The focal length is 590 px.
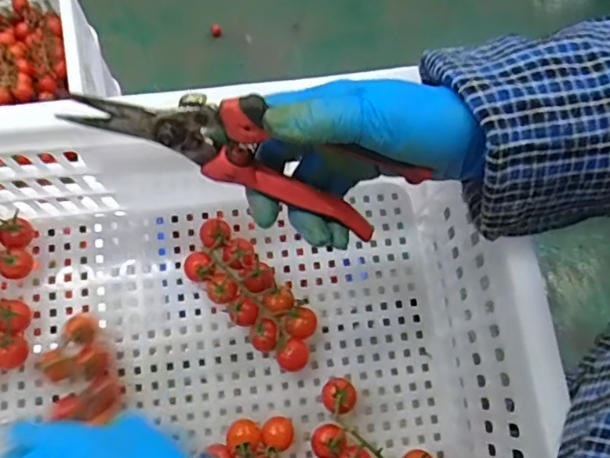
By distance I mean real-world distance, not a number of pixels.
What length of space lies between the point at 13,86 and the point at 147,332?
584mm

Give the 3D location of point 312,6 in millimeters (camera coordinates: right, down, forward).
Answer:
(21, -625, 1661)

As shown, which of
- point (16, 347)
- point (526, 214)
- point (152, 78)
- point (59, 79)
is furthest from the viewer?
point (152, 78)

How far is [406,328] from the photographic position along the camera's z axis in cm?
48.3

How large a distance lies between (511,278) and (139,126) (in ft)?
0.74

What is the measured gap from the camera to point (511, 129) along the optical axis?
10.90 inches

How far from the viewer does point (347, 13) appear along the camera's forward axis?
5.407ft

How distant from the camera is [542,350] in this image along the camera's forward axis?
32.6cm

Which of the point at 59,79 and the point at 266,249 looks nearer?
the point at 266,249

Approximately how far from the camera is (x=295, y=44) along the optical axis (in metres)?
1.70

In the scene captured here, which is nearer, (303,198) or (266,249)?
(303,198)

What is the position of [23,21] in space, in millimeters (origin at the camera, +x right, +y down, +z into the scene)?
(-460, -339, 965)

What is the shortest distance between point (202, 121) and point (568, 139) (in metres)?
0.18

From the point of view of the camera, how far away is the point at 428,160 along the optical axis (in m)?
0.29

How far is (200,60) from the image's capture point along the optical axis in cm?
168.3

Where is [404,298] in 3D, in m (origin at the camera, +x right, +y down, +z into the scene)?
(0.083, 0.058, 0.490)

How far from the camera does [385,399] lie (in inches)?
18.52

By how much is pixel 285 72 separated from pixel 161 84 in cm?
35.0

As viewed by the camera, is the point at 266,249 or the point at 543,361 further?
the point at 266,249

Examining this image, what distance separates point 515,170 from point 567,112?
0.04 m

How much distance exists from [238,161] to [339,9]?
4.814 ft

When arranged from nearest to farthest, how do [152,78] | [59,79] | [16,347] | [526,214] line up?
[526,214]
[16,347]
[59,79]
[152,78]

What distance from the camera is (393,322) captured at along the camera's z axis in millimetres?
485
